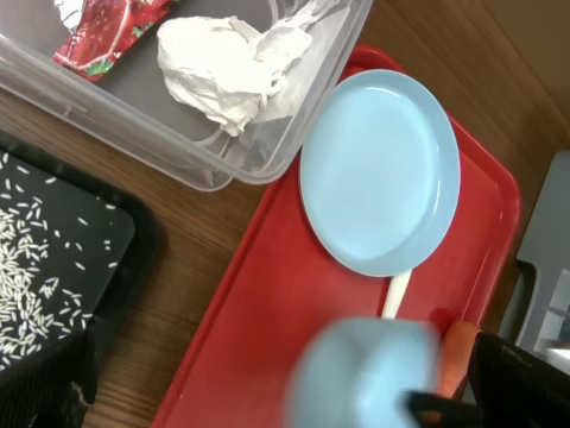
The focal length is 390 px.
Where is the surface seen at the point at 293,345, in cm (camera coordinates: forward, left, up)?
(33.5, -0.8, -11.4)

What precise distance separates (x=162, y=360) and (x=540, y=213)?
464mm

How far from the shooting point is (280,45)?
9.71 inches

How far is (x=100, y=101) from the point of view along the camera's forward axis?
0.17 m

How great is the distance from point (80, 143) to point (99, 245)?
0.07 m

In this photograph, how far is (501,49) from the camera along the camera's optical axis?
0.44m

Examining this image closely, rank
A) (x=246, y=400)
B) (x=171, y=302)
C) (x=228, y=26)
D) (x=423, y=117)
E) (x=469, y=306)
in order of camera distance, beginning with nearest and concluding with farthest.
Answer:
(x=228, y=26) < (x=171, y=302) < (x=246, y=400) < (x=423, y=117) < (x=469, y=306)

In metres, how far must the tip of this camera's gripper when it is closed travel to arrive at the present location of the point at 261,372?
0.25

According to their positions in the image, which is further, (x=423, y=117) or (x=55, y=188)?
(x=423, y=117)

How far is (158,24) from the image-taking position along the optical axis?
0.27 meters

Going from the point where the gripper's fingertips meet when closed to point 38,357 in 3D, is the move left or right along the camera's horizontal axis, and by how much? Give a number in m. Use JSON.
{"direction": "left", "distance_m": 0.048}

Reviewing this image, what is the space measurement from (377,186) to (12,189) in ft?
0.94

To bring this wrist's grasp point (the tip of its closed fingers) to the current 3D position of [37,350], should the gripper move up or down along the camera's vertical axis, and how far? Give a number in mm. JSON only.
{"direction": "down", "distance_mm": 54}

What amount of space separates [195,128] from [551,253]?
42.2cm

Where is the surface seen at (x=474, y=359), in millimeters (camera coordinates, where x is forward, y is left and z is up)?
(93, -46, -36)

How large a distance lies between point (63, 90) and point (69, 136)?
29mm

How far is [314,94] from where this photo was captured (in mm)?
219

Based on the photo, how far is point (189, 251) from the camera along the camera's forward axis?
292 millimetres

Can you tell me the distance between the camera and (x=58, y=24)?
24.3cm

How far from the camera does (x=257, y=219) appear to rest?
312mm

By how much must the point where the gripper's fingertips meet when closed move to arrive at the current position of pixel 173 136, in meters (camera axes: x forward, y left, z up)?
(0.092, 0.053, 0.072)

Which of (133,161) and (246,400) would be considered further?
(246,400)

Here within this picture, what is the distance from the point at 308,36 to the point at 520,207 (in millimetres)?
341

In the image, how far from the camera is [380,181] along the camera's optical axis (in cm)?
36.4

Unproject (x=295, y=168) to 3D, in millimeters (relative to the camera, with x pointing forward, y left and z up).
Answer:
(325, -8, 38)

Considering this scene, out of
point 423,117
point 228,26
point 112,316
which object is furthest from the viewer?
point 423,117

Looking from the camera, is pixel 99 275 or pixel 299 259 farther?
pixel 299 259
